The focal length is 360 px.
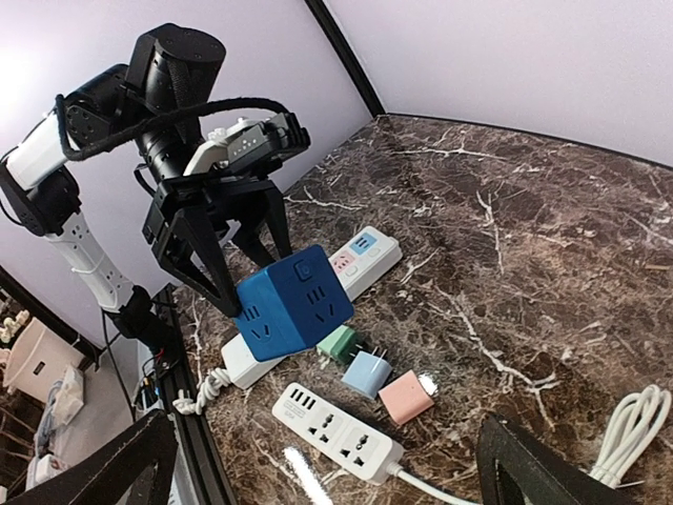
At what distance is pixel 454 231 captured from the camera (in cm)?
48.8

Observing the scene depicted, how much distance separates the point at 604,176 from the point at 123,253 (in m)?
0.980

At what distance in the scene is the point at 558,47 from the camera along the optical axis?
0.396 metres

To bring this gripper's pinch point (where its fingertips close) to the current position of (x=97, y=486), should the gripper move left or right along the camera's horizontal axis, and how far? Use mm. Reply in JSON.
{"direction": "left", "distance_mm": 48}

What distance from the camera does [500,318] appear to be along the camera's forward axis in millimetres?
364

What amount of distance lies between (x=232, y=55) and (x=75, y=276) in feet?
2.138

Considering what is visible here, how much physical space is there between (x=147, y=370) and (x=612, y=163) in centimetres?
89.3

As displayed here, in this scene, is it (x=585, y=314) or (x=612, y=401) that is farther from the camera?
(x=585, y=314)

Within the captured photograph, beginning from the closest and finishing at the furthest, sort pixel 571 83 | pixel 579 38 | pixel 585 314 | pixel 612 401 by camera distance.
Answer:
1. pixel 612 401
2. pixel 585 314
3. pixel 579 38
4. pixel 571 83

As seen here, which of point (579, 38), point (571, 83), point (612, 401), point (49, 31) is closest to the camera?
point (612, 401)

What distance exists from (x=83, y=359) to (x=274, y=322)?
87.4 cm

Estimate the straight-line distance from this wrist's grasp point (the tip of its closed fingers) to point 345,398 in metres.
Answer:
0.327

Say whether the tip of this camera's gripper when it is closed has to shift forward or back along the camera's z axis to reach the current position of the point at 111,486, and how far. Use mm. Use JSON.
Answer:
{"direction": "back", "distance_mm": 35}

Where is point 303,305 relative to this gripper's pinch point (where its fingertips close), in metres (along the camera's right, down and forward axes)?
(-0.015, -0.019, 0.135)

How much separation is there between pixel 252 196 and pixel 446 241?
30.7cm

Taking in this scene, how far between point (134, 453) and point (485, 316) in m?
0.381

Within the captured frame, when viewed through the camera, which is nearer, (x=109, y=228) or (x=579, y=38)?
(x=579, y=38)

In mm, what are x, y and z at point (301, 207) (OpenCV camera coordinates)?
(-54, -97, 765)

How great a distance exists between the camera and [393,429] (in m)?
0.340

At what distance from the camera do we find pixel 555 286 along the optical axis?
34.8cm

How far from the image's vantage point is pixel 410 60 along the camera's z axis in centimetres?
69.9

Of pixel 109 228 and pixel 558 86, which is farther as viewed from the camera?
pixel 109 228

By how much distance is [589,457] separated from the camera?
0.714 ft

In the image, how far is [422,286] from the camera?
455 mm

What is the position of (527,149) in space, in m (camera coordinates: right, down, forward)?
(0.333, -0.172, 0.520)

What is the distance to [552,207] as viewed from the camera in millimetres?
420

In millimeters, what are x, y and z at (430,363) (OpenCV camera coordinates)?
(114, 121, 374)
